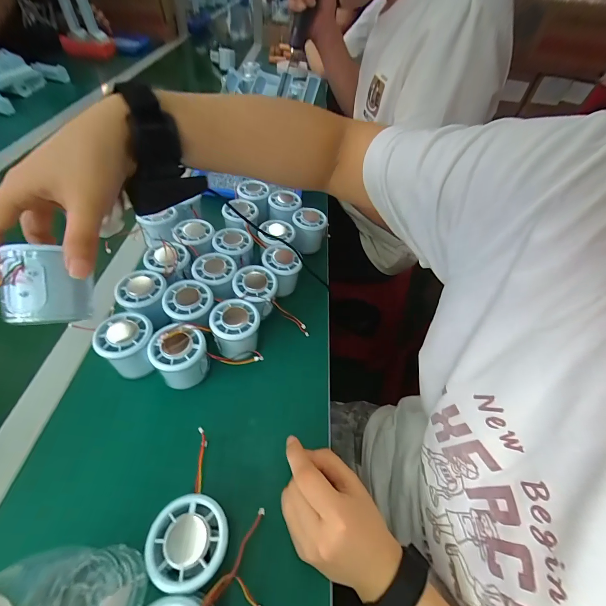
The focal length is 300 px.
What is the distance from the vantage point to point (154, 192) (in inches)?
10.83

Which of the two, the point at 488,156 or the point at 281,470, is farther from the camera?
the point at 281,470

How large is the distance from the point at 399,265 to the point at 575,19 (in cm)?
92.2

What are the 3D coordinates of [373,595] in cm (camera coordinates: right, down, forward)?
(5.8, 24.1, 24.5)

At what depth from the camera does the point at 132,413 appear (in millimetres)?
380

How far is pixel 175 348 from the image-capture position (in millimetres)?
329

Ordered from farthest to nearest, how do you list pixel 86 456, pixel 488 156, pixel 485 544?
1. pixel 86 456
2. pixel 485 544
3. pixel 488 156

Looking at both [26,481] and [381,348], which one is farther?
[381,348]

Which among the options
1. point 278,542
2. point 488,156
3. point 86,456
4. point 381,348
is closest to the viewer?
point 488,156

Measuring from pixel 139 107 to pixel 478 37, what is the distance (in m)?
0.375

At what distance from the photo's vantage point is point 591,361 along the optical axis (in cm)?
17.6

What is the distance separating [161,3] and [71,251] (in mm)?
1832

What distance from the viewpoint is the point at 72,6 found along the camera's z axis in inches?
42.68

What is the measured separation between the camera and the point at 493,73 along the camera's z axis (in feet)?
1.214

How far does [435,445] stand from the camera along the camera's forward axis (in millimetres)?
292

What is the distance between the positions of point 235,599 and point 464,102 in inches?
23.00

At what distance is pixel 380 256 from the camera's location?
0.731m

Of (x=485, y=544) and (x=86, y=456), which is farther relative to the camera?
(x=86, y=456)

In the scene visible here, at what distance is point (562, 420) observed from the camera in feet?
0.621

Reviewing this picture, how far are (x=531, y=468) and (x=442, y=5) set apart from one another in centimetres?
47.9

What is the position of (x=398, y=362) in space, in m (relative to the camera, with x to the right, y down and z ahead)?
(0.350, 0.219, 1.092)

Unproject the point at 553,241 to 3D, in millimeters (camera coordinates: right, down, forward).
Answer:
(157, -38, 187)

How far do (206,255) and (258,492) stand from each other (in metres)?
0.291
